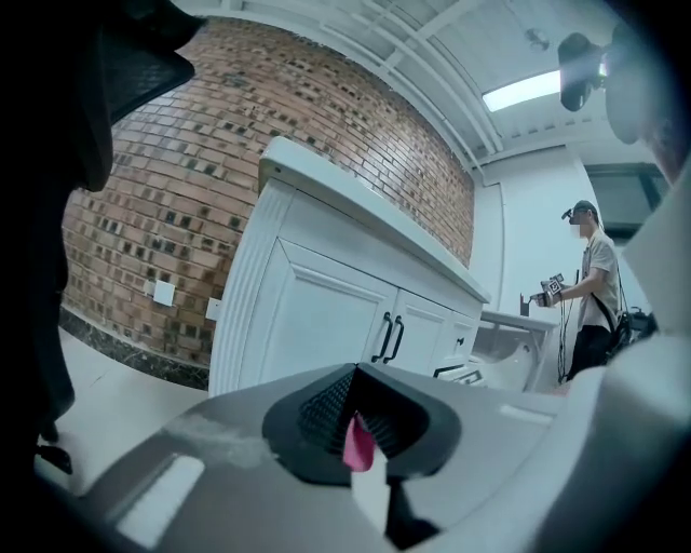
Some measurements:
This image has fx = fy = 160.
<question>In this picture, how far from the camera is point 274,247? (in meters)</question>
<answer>0.25 m</answer>
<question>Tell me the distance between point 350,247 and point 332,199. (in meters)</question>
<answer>0.10 m</answer>
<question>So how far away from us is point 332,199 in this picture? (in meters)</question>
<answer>0.27 m</answer>
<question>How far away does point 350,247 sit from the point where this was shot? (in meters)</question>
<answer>0.32 m</answer>
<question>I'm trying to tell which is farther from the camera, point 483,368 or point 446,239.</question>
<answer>point 446,239</answer>
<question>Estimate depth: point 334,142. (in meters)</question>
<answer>0.76 m</answer>
